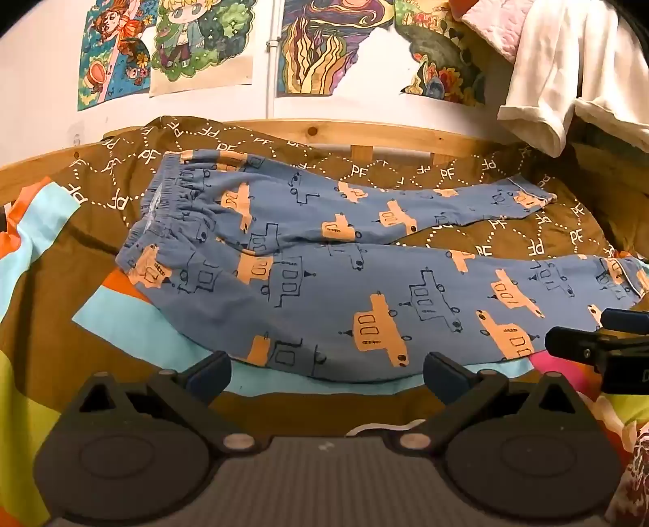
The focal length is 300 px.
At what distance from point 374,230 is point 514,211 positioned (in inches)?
10.57

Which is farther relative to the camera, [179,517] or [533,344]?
[533,344]

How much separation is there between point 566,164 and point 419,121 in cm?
36.5

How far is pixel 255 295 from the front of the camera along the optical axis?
0.26 m

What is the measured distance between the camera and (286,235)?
357mm

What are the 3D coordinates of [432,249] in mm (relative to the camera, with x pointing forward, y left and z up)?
(359, -131, 39)

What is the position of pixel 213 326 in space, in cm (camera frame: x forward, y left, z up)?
(23.4, 9.4, -3.7)

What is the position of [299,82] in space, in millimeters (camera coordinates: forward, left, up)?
(568, 62, 448)

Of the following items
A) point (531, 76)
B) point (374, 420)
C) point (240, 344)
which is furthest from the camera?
point (531, 76)

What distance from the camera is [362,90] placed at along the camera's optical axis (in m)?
0.59

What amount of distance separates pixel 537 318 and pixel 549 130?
37.1 cm

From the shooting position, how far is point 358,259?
1.128ft

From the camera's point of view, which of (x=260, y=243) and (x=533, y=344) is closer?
(x=533, y=344)

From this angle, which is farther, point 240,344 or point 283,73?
point 283,73

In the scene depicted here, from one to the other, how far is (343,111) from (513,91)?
0.38 metres

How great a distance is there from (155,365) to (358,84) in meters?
0.68

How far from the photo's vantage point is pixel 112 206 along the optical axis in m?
0.27

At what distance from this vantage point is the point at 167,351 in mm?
203

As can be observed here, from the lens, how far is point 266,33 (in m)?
0.50

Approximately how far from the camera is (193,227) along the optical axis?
31.1cm

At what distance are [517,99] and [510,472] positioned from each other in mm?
628

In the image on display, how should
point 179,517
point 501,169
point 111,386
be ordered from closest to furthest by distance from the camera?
point 179,517 → point 111,386 → point 501,169

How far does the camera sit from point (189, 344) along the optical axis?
22.4 cm
